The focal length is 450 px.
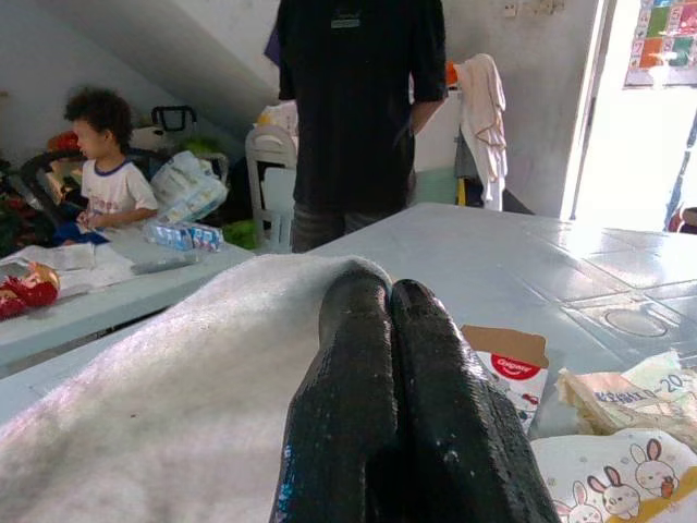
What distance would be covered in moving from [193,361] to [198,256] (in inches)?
49.73

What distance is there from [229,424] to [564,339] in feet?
1.16

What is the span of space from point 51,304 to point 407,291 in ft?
3.83

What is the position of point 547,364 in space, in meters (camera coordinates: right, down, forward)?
(0.141, 0.076, 0.320)

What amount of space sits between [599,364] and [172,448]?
340 millimetres

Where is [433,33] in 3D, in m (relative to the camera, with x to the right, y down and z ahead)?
(0.180, -0.508, 0.978)

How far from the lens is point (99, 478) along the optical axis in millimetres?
103

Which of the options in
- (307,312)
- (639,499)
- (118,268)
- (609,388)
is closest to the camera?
(307,312)

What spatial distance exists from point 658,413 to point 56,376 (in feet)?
1.39

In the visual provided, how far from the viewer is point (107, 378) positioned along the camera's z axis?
102 mm

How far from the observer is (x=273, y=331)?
96 mm

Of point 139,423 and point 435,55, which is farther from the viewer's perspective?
point 435,55

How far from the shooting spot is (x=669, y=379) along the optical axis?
275 mm

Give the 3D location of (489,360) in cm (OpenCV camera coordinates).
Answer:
(10.0, 7.3, 32.5)

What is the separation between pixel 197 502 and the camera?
4.42 inches

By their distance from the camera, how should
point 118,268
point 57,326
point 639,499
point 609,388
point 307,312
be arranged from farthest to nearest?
point 118,268
point 57,326
point 609,388
point 639,499
point 307,312

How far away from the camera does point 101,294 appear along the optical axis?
1.06m

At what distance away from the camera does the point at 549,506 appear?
57 mm

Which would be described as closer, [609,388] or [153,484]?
[153,484]

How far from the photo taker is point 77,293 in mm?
1066

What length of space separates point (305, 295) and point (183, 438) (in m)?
0.05

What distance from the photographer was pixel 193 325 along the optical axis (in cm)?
9.8

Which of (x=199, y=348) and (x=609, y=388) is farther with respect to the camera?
(x=609, y=388)
